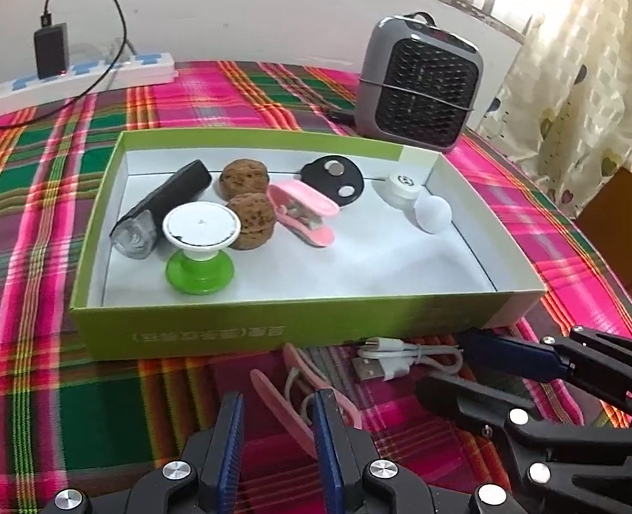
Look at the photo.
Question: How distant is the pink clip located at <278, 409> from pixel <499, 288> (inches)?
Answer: 6.7

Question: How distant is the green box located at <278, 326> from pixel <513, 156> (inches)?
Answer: 31.5

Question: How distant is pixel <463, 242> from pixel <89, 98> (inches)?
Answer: 15.8

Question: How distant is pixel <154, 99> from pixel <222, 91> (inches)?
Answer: 3.2

